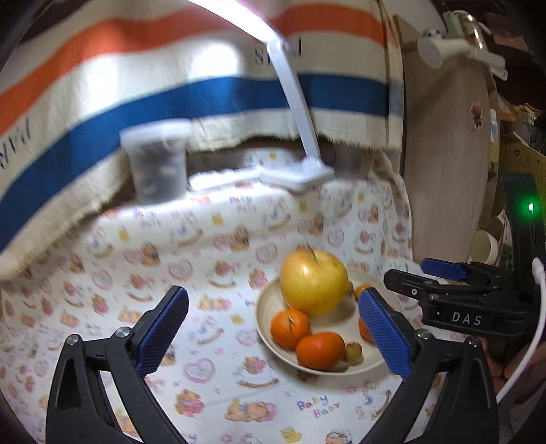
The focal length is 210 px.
How many centimetres is the yellow apple from the camera along each axis? The axes are x right, y down, z forward; give signed x, y, z. Answer: (4.7, 5.6, 22.7)
